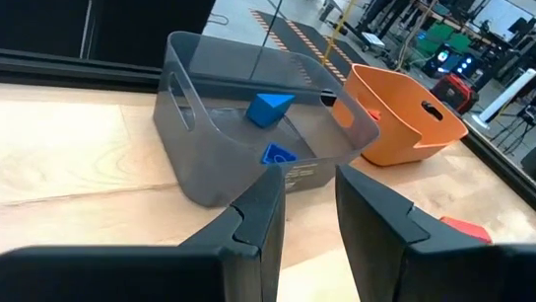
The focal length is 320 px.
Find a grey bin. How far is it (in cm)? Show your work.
Location: (220, 70)
Edges: (154, 110), (360, 151)
Apparent size = sqrt((360 - 154)**2 + (151 - 110)**2) = 210 px
Actual size ~ 21.2 cm
Distance from the camera = focal length * actual size / apparent size = 320 * 21.2 / 210 = 32.3 cm
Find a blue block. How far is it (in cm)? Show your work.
Location: (270, 105)
Edges: (257, 125), (277, 93)
Apparent size = sqrt((277 - 257)**2 + (125 - 93)**2) = 38 px
Actual size ~ 4.5 cm
Distance from the camera = focal length * actual size / apparent size = 320 * 4.5 / 38 = 37.9 cm
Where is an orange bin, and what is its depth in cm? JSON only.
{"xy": [399, 93], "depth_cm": 56.5}
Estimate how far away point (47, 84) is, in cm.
27.6
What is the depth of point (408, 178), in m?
0.462
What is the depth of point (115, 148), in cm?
26.3
